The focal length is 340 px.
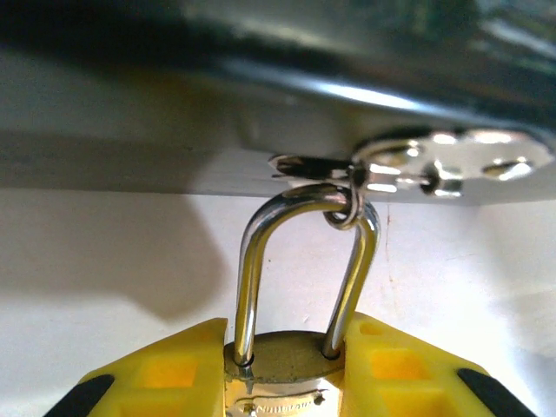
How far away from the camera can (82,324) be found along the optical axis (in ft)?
0.299

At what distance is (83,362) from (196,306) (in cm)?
3.2

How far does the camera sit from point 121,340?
0.310 feet

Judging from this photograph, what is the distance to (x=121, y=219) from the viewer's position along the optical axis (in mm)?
96

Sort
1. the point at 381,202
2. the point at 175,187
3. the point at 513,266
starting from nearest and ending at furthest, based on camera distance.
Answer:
the point at 175,187 → the point at 381,202 → the point at 513,266

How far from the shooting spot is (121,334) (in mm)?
95

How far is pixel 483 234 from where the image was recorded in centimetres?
15.5

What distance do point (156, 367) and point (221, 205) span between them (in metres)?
0.051

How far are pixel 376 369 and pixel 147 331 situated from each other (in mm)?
64

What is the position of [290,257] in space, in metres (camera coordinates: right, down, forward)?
(0.004, 0.017, 0.116)

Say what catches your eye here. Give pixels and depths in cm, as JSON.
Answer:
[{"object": "padlock", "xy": [280, 367], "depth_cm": 7.4}]

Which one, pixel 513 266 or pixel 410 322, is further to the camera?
pixel 513 266

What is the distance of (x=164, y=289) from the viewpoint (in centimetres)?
10.0

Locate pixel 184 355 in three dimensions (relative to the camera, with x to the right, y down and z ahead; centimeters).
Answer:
(-2.0, 3.1, 7.1)

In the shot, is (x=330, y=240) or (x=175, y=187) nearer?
(x=175, y=187)

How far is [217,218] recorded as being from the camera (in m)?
0.107

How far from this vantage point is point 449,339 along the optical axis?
0.144m

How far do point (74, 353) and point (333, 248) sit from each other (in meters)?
0.085
